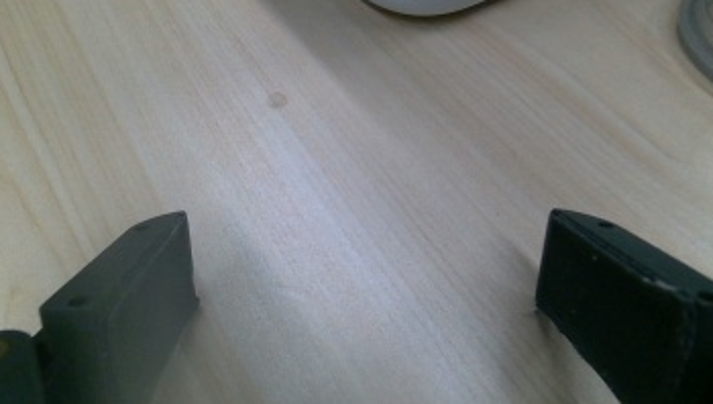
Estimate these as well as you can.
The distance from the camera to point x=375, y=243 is 11 cm.
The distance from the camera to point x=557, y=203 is 12 cm.
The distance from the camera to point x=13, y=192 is 11 cm.
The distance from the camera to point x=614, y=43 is 15 cm.
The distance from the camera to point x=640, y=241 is 8 cm.
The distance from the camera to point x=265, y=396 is 9 cm.
